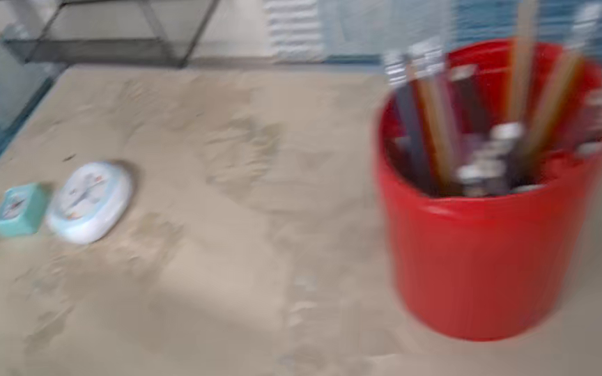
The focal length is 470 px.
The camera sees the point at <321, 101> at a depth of 57 centimetres.
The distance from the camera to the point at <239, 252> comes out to 47 centimetres.
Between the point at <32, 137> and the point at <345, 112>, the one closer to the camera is the point at <345, 112>.
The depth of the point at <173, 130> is 61 centimetres.
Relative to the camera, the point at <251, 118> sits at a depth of 58 centimetres.
